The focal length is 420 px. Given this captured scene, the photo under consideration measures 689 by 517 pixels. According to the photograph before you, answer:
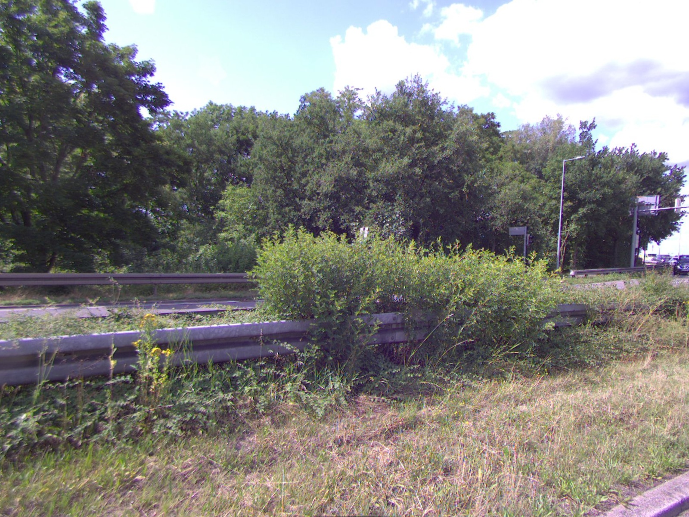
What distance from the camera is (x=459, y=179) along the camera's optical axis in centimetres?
2209

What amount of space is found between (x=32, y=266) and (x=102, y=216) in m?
3.52

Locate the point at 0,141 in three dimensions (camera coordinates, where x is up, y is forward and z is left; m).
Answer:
(3.55, 13.74, 10.82)

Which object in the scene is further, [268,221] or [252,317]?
[268,221]

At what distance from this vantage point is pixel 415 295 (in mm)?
4515

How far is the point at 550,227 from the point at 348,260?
38783mm

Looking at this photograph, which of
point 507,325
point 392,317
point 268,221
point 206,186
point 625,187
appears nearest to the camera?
point 392,317

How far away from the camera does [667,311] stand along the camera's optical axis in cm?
705

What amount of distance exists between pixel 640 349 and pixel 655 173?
45722mm

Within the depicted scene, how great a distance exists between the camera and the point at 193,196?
128 ft

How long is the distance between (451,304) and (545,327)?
1790 mm

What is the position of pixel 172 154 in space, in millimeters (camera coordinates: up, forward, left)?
(3713, 16075, 6415)

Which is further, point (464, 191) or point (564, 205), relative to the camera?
point (564, 205)

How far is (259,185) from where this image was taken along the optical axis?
1005 inches

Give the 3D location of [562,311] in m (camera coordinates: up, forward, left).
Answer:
(-0.72, 5.86, -3.07)

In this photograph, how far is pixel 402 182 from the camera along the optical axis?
22.8 m

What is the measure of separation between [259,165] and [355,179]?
625 cm

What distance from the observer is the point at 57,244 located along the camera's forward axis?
14349 mm

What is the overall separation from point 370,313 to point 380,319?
16 cm

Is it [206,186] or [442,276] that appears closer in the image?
[442,276]

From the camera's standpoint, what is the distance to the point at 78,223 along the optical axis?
14704mm

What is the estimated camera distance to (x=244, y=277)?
3.80 m

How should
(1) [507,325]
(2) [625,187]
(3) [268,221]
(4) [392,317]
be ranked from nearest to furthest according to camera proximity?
(4) [392,317], (1) [507,325], (3) [268,221], (2) [625,187]
